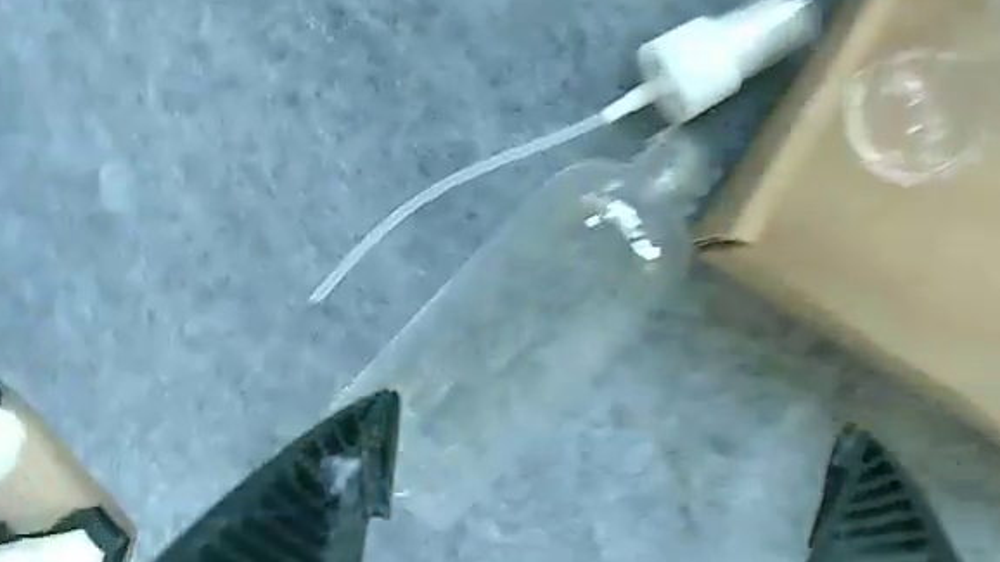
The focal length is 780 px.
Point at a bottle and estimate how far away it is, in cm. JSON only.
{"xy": [495, 362], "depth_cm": 21.3}
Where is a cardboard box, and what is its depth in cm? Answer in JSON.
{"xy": [871, 227], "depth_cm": 20.9}
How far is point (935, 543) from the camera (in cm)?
9.6
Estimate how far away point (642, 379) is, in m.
0.211
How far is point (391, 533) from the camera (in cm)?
21.3
